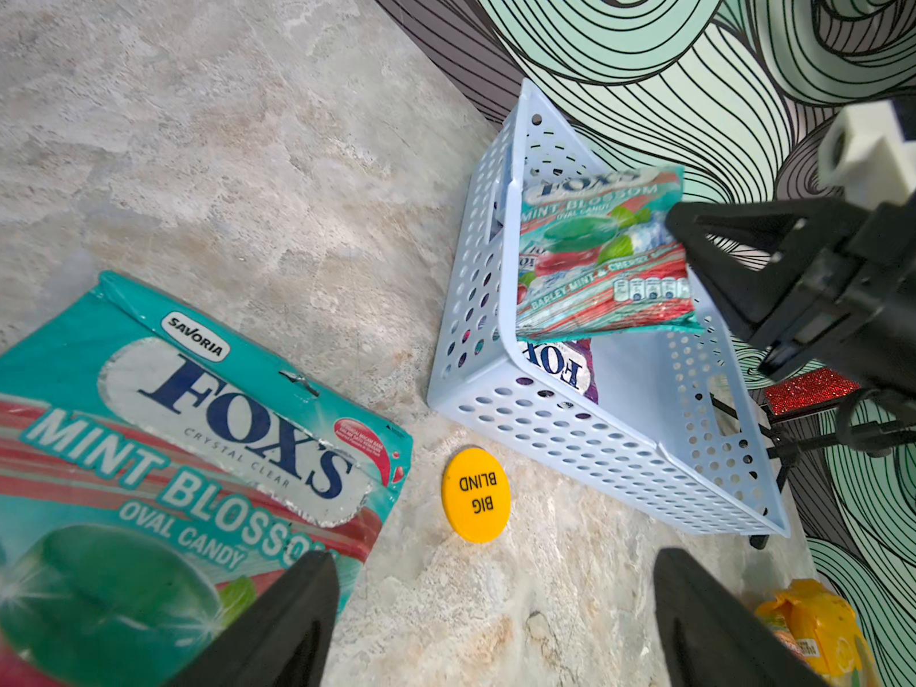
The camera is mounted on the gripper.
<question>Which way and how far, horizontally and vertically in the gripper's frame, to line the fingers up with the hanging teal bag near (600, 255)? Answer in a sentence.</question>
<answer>The sideways and vertical offset from the gripper's axis to the hanging teal bag near (600, 255) is 6.7 cm right and 2.8 cm up.</answer>
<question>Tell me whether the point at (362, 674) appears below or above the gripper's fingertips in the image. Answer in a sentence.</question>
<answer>In the image, the point at (362, 674) is below the gripper's fingertips.</answer>
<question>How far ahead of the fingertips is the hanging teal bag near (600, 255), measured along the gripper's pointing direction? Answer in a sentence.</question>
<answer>The gripper's remaining advance to be level with the hanging teal bag near (600, 255) is 18.0 cm.</answer>
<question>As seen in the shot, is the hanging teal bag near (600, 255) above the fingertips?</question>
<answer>Yes.</answer>
